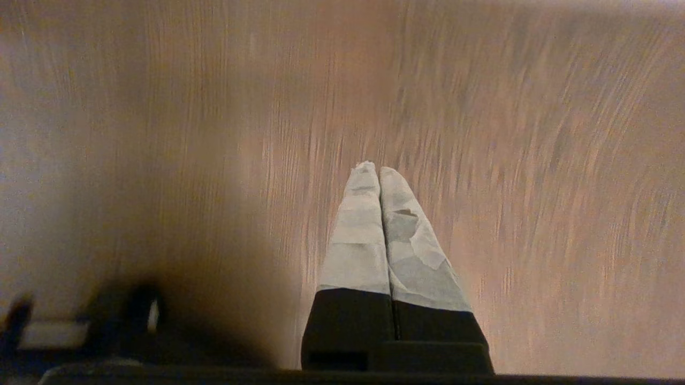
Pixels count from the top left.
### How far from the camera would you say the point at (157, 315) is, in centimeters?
59

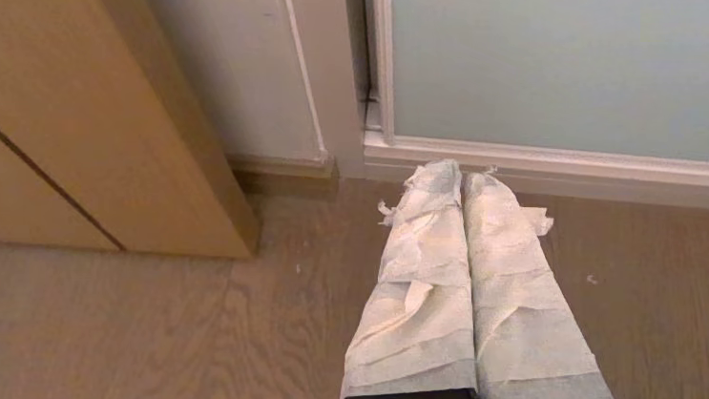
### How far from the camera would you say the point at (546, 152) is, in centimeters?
72

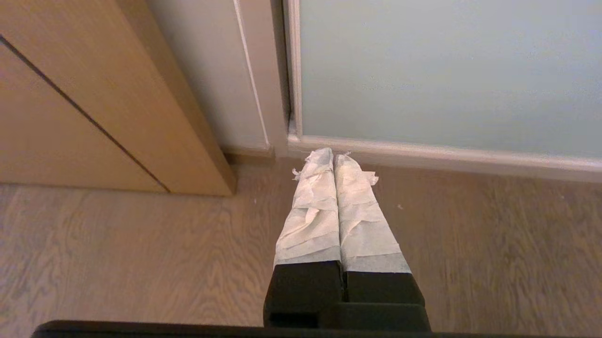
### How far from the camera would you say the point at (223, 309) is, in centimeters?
64

